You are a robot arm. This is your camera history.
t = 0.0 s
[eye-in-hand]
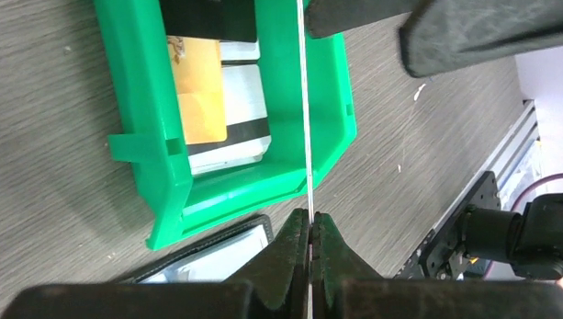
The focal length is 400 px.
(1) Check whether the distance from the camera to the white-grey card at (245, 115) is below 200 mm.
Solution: no
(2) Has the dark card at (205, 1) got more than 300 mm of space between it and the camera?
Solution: no
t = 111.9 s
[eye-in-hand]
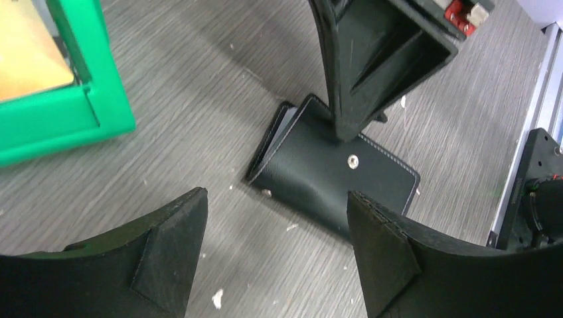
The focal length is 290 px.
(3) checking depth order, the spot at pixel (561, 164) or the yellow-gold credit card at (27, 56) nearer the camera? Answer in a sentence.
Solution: The yellow-gold credit card at (27, 56) is closer to the camera.
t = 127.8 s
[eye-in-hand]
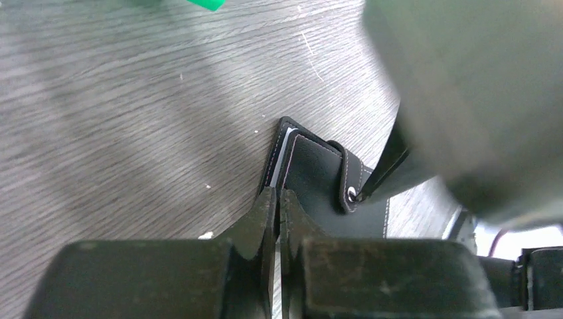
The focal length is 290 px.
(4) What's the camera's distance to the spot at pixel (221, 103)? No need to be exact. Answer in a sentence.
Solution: The depth is 155 mm.
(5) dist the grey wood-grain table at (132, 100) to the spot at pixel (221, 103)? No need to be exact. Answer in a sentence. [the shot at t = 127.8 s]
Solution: They're about 45 mm apart.
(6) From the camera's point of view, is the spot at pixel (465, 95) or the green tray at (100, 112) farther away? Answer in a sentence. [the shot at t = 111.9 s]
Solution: The spot at pixel (465, 95) is the farther one.
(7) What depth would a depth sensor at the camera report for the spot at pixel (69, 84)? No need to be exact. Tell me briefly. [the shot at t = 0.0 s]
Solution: Estimated at 218 mm.
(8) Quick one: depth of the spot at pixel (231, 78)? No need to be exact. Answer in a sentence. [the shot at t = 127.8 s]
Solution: Its depth is about 161 mm.
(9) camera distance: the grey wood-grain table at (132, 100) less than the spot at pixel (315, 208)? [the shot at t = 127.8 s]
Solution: yes
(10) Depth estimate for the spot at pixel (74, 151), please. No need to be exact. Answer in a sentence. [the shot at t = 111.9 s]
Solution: It's 157 mm away.
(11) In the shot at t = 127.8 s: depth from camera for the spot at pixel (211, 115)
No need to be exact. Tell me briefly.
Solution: Around 151 mm.
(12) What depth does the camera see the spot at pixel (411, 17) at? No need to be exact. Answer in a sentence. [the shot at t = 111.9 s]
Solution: I'd estimate 125 mm.
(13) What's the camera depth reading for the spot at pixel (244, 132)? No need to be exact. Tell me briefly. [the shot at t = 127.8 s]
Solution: About 164 mm from the camera.
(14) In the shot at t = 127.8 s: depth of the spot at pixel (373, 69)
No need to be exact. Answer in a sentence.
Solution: The depth is 272 mm.
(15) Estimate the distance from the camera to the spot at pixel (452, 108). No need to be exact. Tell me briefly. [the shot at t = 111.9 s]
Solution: Estimated at 292 mm.
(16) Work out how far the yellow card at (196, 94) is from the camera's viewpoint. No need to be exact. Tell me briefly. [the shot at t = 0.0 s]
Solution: Roughly 239 mm from the viewpoint.
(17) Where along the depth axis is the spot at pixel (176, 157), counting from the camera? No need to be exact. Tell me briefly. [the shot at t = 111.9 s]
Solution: About 178 mm.
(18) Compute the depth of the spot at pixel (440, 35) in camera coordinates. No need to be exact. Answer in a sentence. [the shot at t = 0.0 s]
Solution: It's 95 mm away.
